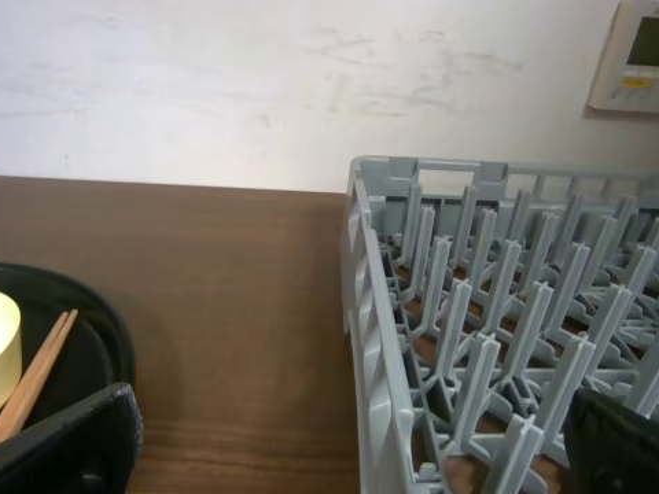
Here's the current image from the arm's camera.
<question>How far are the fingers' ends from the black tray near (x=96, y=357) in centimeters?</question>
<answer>29.6 cm</answer>
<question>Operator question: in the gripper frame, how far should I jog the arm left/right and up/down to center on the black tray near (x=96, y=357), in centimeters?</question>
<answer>left 18.6 cm; down 13.6 cm</answer>
